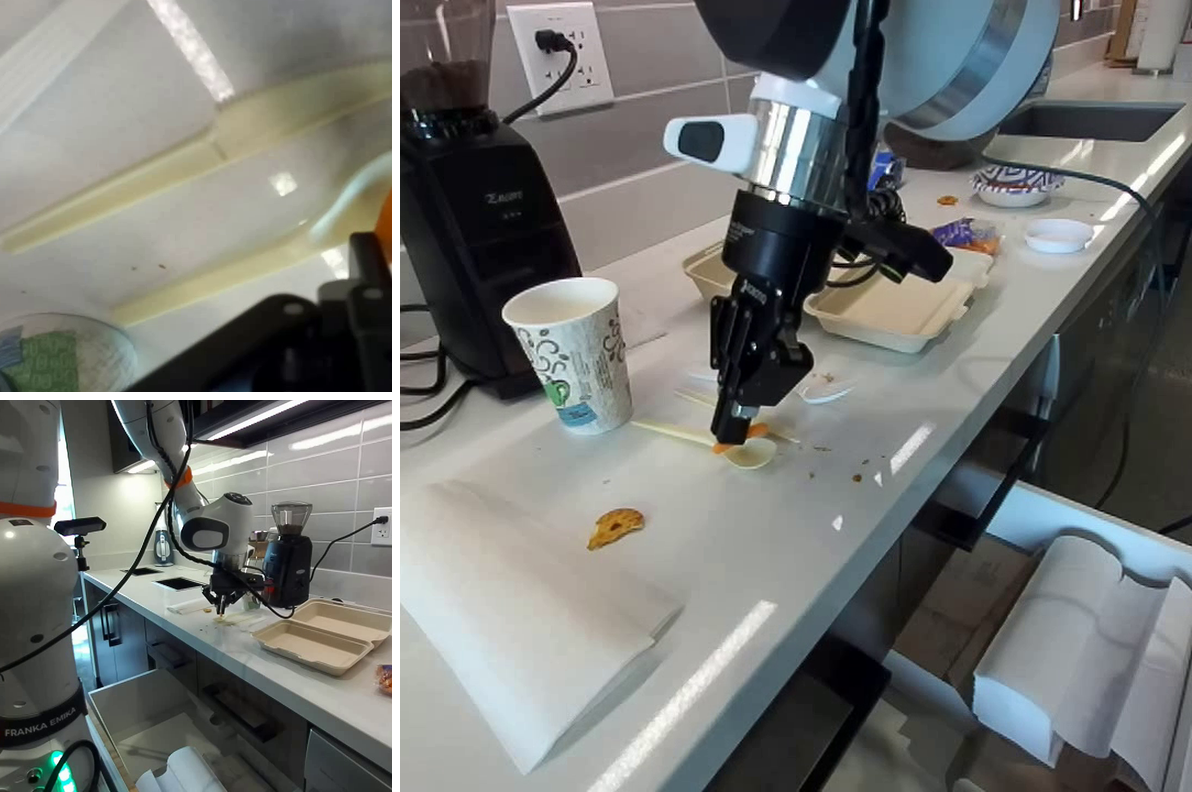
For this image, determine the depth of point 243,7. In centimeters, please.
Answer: 13.6
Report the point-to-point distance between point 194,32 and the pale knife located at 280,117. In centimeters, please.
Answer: 3.3
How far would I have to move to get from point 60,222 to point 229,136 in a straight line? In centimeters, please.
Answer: 6.5
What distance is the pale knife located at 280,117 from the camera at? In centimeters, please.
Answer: 15.6
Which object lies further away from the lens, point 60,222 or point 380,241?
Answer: point 60,222
